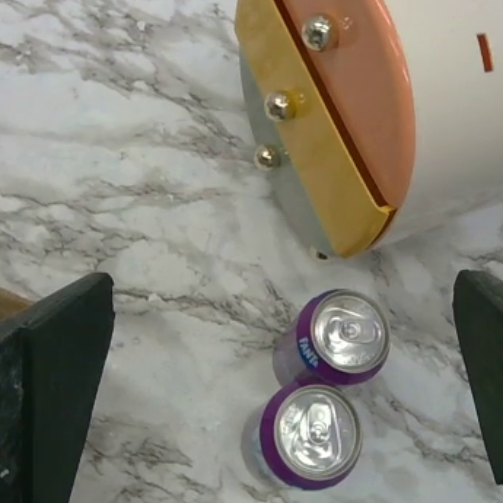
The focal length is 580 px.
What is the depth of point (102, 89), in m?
0.533
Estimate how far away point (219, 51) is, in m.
0.584
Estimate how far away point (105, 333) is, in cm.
13.9
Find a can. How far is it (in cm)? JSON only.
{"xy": [334, 344], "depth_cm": 36.7}
